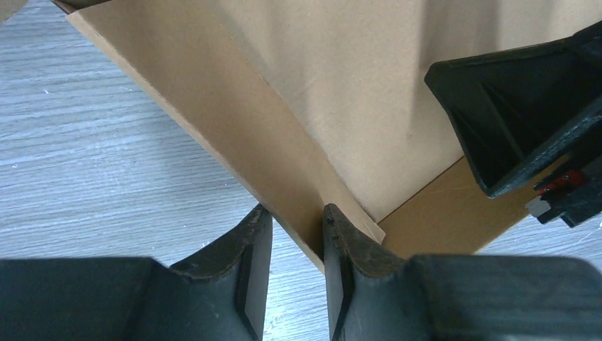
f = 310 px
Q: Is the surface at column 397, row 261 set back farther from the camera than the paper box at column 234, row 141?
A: No.
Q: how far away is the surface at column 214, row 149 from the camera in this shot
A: 10.9 centimeters.
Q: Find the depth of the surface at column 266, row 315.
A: 21.9 centimeters.
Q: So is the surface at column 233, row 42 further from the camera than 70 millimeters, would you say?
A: Yes.
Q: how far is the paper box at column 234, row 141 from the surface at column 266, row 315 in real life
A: 15.1 centimeters.
